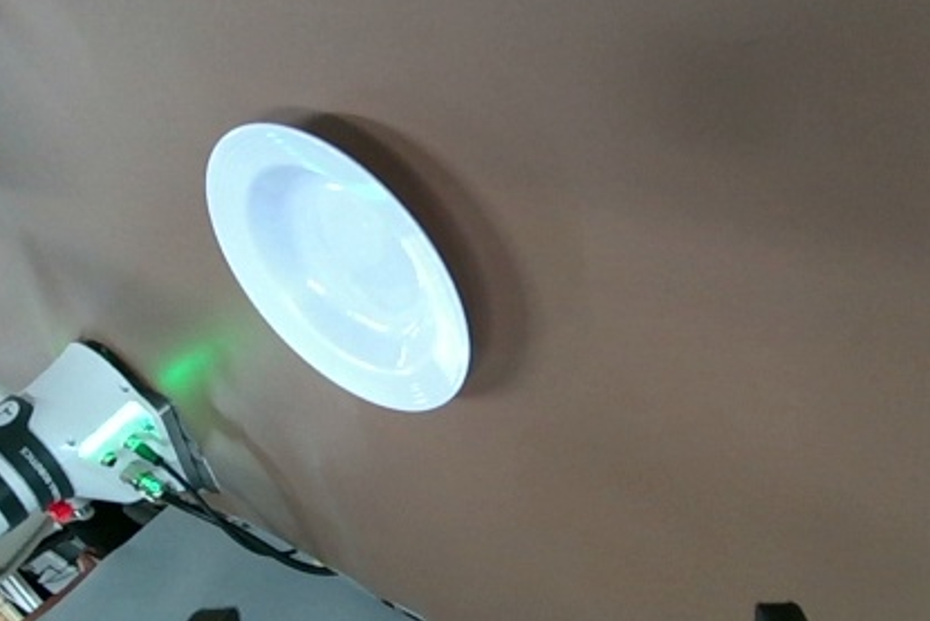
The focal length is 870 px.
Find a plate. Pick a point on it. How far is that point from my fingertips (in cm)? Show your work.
Where the fingertips would meet: pixel (501, 617), depth ≈ 16.4 cm
Plate: pixel (332, 258), depth ≈ 59.9 cm
Forward = object depth - fingertip depth = 59.9 - 16.4 = 43.5 cm
Right of the fingertips ≈ -14.5 cm
Down from the fingertips ≈ -8.9 cm
Total distance = √(forward² + right² + down²) = √(43.5² + (-14.5)² + (-8.9)²) = 46.7 cm
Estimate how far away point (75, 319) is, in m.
1.00
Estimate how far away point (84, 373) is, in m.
0.97
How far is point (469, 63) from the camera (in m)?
0.44
